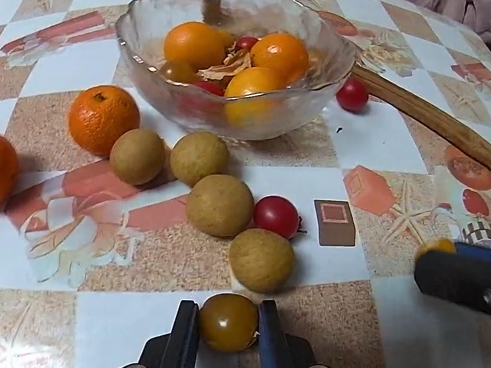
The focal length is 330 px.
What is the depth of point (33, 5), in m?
0.23
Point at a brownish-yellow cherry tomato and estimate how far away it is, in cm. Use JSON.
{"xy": [228, 323], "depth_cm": 10.9}
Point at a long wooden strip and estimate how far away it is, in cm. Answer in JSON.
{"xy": [466, 144], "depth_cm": 18.9}
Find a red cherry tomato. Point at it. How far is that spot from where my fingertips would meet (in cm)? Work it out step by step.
Where the fingertips would meet: pixel (227, 311), depth: about 13.1 cm
Red cherry tomato: pixel (277, 217), depth: about 13.5 cm
Forward = object depth - fingertip depth = 13.5 - 13.1 = 0.4 cm
Right of the fingertips: about 2.1 cm
Down from the fingertips: about -3.8 cm
Distance = sqrt(forward^2 + right^2 + down^2) = sqrt(0.4^2 + 2.1^2 + (-3.8)^2) = 4.4 cm
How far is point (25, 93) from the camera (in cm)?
17.7
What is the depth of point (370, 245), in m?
0.15
